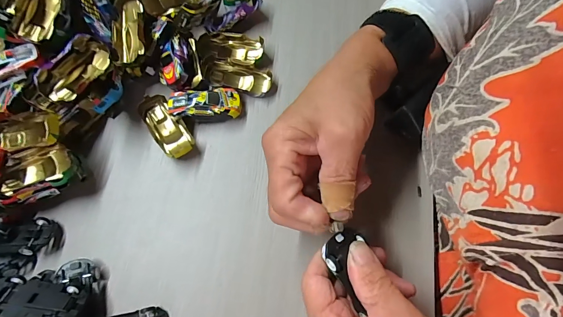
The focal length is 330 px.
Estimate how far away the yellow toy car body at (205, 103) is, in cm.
29.6
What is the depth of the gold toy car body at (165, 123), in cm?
29.4
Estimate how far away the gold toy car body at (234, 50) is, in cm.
31.8
